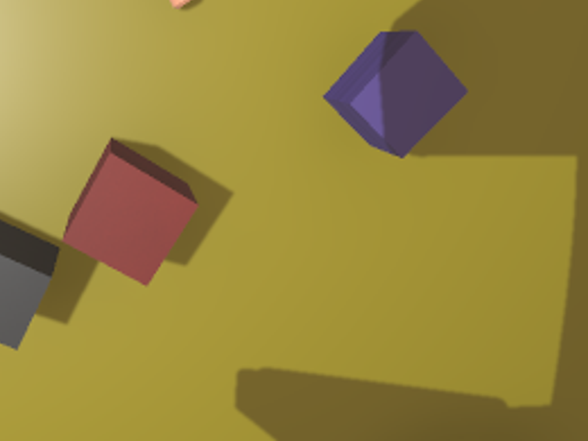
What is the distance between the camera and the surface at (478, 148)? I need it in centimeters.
Approx. 22.1 cm
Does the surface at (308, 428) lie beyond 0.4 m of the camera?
No
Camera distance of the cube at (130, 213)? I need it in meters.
Approx. 0.161 m
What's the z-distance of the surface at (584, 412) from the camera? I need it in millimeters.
Approx. 274 mm
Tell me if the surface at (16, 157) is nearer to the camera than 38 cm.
Yes
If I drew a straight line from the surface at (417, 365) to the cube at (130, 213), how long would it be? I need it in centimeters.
Approx. 14.1 cm
